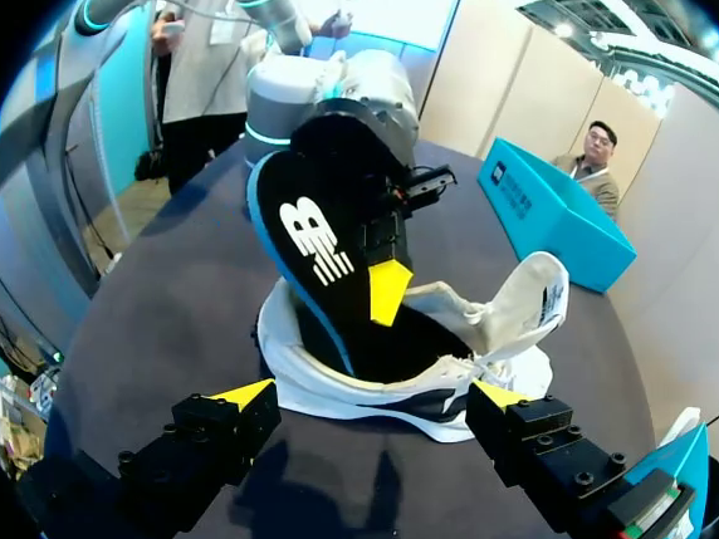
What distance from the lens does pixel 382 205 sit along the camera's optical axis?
19.3 centimetres

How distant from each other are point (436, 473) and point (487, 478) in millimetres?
57

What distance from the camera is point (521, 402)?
70 millimetres

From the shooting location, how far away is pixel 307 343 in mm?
157

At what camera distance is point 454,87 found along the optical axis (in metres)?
1.511

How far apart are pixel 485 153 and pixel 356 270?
2.298 m

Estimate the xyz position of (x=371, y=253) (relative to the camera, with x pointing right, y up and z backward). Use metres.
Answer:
(0.008, 0.011, -0.179)

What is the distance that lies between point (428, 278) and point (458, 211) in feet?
0.742

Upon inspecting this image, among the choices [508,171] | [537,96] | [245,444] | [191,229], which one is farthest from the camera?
[537,96]

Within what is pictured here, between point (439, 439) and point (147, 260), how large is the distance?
15.97 inches

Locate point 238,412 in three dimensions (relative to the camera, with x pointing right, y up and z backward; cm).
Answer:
(-4.0, -4.5, -7.0)

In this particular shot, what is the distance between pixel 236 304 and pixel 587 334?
549 mm

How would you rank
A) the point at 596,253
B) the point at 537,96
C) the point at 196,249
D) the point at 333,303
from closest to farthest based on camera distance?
the point at 333,303, the point at 196,249, the point at 596,253, the point at 537,96

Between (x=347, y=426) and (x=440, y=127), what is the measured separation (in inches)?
81.85

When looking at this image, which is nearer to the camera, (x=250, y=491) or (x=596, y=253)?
(x=250, y=491)

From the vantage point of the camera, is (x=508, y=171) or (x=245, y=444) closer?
(x=245, y=444)

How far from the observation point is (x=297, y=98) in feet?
0.807

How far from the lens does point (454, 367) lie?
0.484ft

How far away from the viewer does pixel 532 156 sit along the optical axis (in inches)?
22.90

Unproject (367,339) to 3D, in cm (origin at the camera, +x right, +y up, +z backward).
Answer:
(0.5, -4.1, -15.1)

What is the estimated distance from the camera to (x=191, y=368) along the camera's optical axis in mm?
203

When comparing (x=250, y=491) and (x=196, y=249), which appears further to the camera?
(x=196, y=249)

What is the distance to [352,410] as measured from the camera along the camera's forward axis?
0.195m
